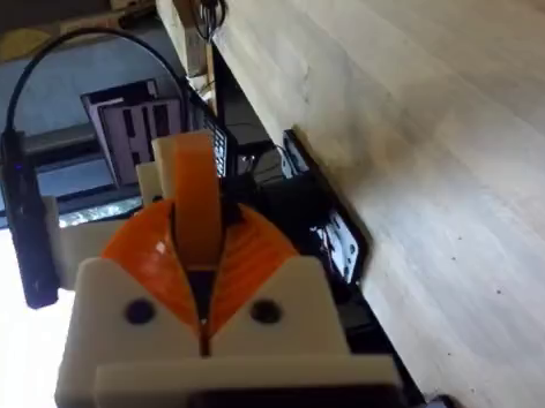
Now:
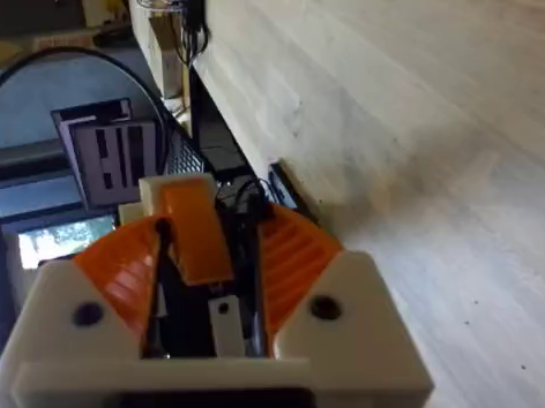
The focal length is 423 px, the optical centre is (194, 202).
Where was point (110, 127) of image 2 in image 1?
[136, 106]
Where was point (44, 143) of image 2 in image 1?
[76, 128]
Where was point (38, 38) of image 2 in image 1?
[65, 24]
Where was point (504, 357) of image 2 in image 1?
[483, 285]
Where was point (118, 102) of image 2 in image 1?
[144, 82]
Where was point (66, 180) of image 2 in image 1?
[98, 163]
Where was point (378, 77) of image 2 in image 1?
[372, 37]
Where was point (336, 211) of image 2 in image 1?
[343, 169]
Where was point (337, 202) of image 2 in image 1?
[344, 160]
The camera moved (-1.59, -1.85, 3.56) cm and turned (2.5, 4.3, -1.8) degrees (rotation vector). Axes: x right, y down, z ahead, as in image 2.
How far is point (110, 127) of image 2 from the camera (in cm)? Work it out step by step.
Match in image 1: (136, 106)
Lens distortion: small
Without the rotation = (136, 106) rotated by (-2.5, -4.3, 1.8) degrees = (107, 122)
Disparity in y = 122 - 127 = -5 px, too small to triangulate
Depth ~ 116.4 cm
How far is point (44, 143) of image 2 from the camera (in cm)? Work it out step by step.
Match in image 1: (76, 128)
Lens distortion: small
Without the rotation = (76, 128) rotated by (-2.5, -4.3, 1.8) degrees = (44, 141)
Disparity in y = 141 - 143 = -2 px, too small to triangulate
Depth ~ 330.1 cm
